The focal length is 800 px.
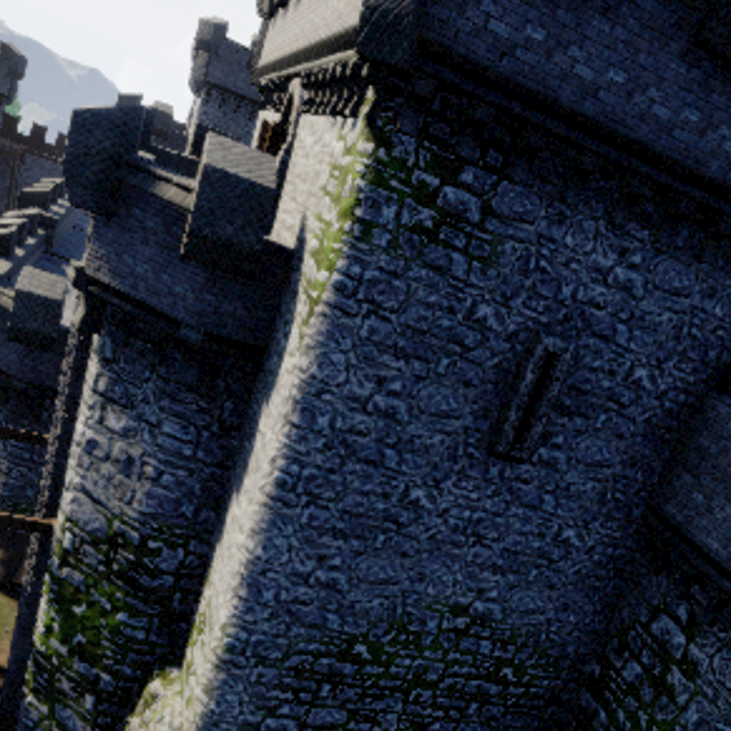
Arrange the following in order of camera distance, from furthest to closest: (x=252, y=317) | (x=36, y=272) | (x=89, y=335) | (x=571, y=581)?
(x=36, y=272) → (x=89, y=335) → (x=252, y=317) → (x=571, y=581)

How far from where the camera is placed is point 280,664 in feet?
51.1

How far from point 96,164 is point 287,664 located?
10.8m

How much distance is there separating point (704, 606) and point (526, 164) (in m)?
8.55

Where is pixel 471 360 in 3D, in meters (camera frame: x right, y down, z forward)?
(1.95, -0.01, 14.68)

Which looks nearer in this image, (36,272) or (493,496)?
(493,496)

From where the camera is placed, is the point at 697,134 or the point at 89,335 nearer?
the point at 697,134

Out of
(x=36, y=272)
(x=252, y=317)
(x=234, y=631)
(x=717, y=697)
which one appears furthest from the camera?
(x=36, y=272)

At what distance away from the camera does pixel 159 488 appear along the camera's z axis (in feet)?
61.8

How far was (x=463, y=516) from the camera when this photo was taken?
15504mm

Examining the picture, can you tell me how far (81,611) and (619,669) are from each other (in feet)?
43.5

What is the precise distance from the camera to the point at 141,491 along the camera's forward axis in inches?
748

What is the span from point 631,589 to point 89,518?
42.5ft

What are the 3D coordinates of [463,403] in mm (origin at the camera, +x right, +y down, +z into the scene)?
(1844, 764, 14870)

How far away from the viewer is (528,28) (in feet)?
42.6

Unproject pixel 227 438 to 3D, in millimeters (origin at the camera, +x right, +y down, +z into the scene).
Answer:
(-3055, 1782, 18719)

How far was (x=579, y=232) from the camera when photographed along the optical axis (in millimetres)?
14451

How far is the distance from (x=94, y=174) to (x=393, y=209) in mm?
7447

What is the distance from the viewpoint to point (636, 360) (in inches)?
604

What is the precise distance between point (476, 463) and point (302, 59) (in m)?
10.9

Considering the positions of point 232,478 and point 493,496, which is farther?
point 232,478

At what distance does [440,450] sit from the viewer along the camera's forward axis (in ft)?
49.3

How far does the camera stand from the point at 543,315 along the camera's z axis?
14.7m
